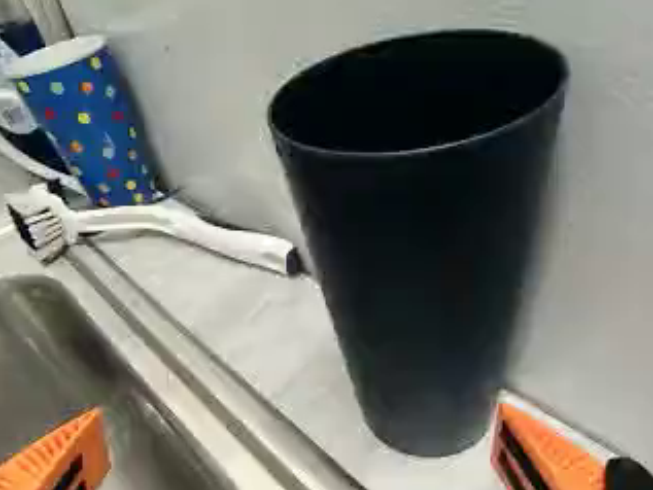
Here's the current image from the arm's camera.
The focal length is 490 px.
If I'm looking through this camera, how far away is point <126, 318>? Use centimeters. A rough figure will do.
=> 35 centimeters from the camera.
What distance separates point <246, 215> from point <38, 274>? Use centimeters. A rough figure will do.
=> Looks like 20 centimeters.
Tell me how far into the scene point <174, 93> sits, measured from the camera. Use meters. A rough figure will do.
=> About 0.40 meters.
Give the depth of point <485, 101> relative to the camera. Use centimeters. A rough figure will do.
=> Somewhere near 19 centimeters.
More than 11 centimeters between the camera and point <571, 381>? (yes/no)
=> Yes
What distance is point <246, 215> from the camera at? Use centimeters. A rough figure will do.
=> Point <246, 215> sits about 40 centimeters away.
